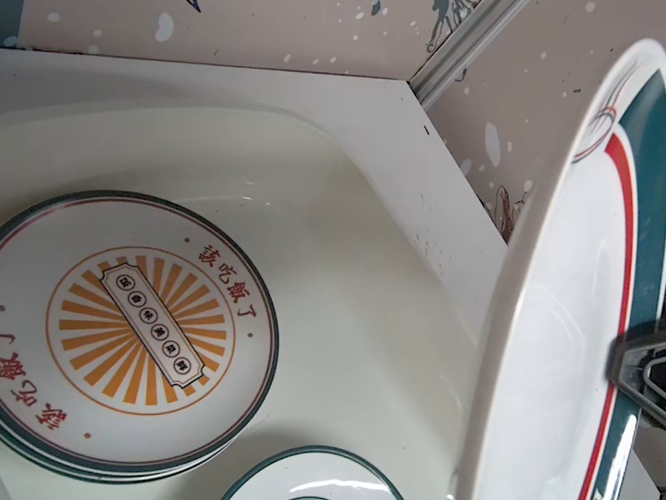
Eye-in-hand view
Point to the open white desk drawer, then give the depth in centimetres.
Not in this picture.
Camera-to-point at column 487, row 370 range? (in centimetres) Digits only.
8.7
Locate a sunburst plate and estimate the distance from the camera (centimetres).
column 142, row 341, 37.2 cm
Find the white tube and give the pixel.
Not in this picture.
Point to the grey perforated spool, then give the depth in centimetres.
Grey perforated spool not visible.
